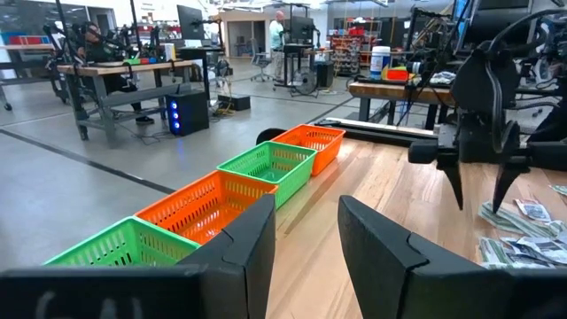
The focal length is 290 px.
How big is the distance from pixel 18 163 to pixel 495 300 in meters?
3.643

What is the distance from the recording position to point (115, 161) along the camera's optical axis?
269.9 centimetres

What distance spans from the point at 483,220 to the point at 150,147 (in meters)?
3.168

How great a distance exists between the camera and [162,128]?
3685 millimetres

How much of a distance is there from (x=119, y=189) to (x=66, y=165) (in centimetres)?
86.0

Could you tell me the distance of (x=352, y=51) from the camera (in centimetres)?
540.4

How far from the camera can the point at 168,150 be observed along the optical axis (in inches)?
116.98

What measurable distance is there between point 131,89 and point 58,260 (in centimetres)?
342.2

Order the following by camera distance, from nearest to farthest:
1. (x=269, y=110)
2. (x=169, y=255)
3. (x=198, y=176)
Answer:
(x=169, y=255), (x=198, y=176), (x=269, y=110)

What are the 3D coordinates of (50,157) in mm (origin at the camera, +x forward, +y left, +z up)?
(2799, 2312, 48)

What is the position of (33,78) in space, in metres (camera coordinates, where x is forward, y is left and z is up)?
(5.043, 4.480, 1.488)

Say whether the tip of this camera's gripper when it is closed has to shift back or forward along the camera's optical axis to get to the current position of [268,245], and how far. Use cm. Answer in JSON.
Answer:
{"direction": "back", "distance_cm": 2.5}

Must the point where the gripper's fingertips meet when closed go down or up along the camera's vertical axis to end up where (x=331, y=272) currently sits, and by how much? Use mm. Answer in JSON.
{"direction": "down", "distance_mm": 106}

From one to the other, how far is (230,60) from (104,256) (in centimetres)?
600.8

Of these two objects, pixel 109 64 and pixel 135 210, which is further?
pixel 109 64

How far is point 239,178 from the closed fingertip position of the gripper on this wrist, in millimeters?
320

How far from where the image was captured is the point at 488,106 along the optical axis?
319 mm

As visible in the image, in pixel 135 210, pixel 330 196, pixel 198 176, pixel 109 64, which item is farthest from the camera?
pixel 109 64

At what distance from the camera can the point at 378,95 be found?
164.4 cm

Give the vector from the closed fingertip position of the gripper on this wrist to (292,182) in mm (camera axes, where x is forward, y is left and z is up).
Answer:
(349, -2, -14)

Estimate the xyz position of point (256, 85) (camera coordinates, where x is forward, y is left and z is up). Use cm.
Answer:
(581.3, 58.6, 155.2)

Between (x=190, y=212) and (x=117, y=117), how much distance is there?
11.305 ft

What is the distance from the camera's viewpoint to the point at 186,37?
3.497m

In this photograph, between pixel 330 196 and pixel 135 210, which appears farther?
pixel 135 210

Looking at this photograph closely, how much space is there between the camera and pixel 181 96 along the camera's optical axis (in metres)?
3.271

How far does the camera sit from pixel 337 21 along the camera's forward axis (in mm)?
5261
